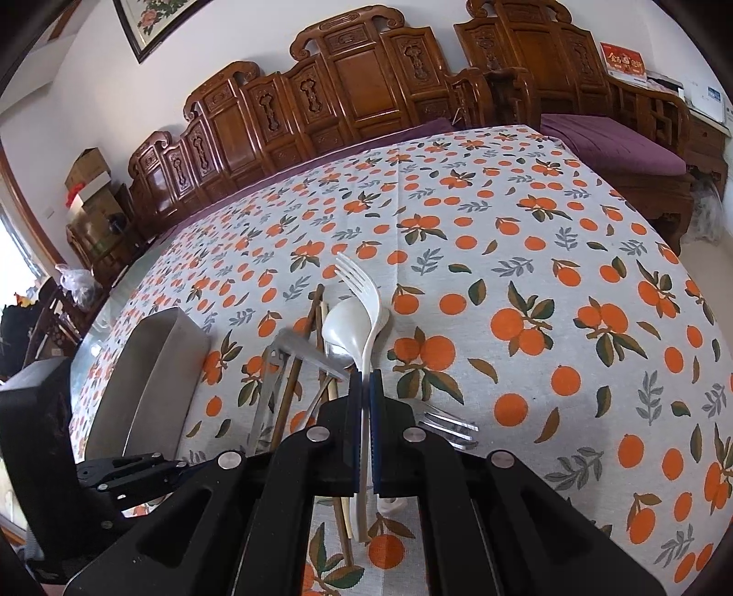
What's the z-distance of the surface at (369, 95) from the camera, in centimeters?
approximately 94.9 cm

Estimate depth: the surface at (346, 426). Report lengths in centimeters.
approximately 8.6 cm

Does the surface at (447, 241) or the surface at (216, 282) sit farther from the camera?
the surface at (216, 282)

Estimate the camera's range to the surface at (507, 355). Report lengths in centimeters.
approximately 16.7 cm

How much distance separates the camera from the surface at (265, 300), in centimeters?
approximately 29.9 cm

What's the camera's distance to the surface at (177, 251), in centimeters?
approximately 60.8 cm

